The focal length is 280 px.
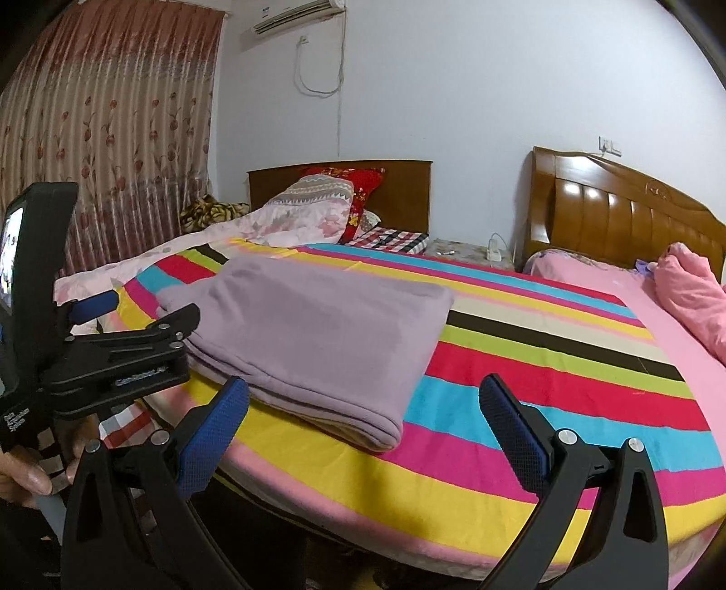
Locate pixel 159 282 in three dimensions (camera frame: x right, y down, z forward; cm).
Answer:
(-43.5, -4.0, 47.5)

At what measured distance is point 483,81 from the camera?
1178 mm

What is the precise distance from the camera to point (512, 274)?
1.823 feet

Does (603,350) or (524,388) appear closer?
(524,388)

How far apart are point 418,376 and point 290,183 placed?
2028mm

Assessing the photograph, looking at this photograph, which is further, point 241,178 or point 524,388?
point 241,178

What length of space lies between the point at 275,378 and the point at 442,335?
209mm

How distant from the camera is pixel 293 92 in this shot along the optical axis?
1.650m

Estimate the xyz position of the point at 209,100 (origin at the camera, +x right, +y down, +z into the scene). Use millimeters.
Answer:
(-1418, -1815, 1755)

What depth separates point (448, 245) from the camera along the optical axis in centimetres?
156.6

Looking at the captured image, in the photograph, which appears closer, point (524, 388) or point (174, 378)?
point (174, 378)

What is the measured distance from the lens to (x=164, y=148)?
5.027 ft

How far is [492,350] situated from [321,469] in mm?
229

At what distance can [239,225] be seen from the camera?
1.514 m

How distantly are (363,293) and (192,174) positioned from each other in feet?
7.981

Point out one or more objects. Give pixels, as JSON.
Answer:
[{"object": "pink blanket", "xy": [694, 291]}]

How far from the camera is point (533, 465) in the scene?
0.062 metres

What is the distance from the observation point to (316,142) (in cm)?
176.1
